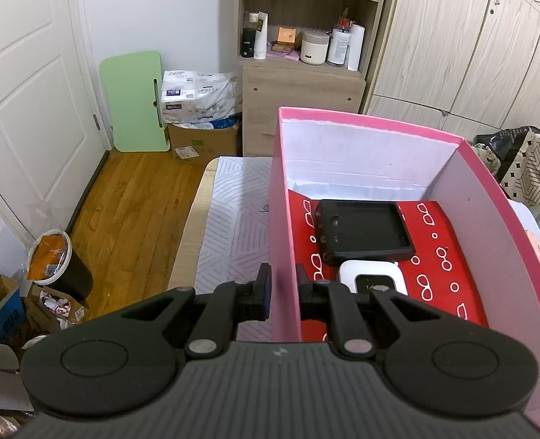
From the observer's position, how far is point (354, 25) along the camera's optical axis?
29.13 inches

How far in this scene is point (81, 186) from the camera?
112.9 cm

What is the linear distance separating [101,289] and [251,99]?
3.175ft

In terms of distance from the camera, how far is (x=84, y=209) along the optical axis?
3.718ft

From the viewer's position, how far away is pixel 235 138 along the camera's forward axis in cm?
118.6

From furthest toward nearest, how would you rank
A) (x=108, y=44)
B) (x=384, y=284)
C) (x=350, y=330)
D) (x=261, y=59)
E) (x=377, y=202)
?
(x=108, y=44)
(x=261, y=59)
(x=377, y=202)
(x=384, y=284)
(x=350, y=330)

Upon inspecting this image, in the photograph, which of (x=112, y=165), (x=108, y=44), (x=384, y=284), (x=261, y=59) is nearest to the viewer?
(x=384, y=284)

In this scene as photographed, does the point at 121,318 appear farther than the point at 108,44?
No

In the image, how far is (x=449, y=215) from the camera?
252 millimetres

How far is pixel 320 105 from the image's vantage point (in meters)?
0.93

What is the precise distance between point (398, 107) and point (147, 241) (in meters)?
1.17

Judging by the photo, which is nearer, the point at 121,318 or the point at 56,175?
the point at 121,318

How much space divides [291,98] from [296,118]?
0.79 metres

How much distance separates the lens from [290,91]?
0.90m

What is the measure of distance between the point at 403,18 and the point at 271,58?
1.671 ft

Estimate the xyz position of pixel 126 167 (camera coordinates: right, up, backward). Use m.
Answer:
(-0.809, 0.281, -1.318)

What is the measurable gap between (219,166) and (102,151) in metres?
1.40

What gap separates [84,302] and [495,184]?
1.22 meters

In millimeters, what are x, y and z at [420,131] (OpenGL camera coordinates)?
(151, 87, -226)

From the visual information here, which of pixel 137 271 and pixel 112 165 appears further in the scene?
pixel 112 165

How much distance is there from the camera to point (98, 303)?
864 millimetres

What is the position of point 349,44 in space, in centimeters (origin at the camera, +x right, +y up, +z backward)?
(28.8, 64.1, -78.7)

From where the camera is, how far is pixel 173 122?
1124 mm
